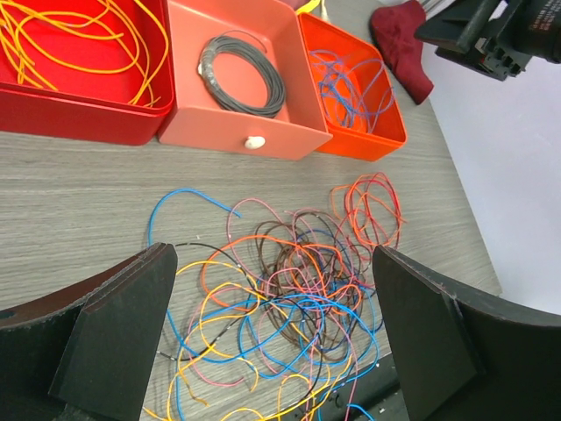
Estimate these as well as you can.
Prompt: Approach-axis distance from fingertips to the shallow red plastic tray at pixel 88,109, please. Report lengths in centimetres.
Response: About 14.3 cm

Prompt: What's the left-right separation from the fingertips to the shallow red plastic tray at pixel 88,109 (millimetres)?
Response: Left by 140 mm

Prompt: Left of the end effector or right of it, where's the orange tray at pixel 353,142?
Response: Right

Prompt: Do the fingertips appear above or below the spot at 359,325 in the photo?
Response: Above

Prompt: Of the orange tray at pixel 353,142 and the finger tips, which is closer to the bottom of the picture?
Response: The finger tips

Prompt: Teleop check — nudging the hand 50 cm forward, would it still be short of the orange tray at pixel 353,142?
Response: No

